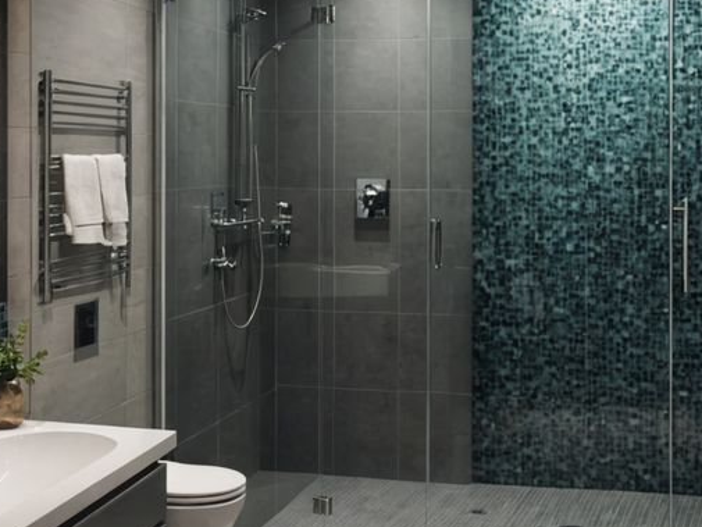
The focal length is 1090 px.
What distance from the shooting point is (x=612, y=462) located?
382cm

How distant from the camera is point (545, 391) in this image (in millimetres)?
3895

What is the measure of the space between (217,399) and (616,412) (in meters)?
1.46

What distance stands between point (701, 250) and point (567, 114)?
2.13 feet

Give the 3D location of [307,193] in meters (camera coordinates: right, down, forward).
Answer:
(-0.16, -0.25, 4.00)

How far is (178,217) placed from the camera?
414 centimetres

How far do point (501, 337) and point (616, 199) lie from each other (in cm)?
63

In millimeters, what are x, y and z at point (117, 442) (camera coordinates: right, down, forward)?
(-631, 484, 2988)

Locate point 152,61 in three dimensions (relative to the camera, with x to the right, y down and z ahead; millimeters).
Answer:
(-752, -763, 4139)

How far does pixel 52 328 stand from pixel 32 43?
3.04 feet

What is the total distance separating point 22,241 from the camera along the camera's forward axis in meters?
3.52

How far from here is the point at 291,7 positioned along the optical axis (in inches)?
156

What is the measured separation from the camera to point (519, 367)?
3.89m

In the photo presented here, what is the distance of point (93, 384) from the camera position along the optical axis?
385cm

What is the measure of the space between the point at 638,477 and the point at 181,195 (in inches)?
76.5

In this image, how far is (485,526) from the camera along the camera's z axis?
397cm

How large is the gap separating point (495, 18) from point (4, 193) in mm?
1745

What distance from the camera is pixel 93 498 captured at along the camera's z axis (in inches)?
104
